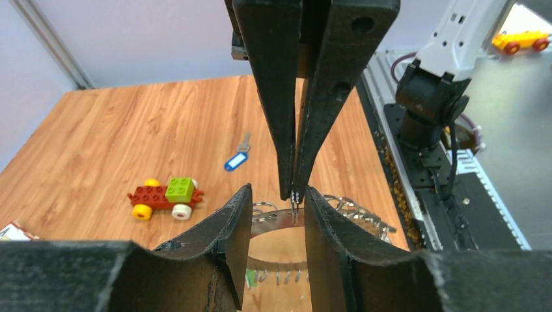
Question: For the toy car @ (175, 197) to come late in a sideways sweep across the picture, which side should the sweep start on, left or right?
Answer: right

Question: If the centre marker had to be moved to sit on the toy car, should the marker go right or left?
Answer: left

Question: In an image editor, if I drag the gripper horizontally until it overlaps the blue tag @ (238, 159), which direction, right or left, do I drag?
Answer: left

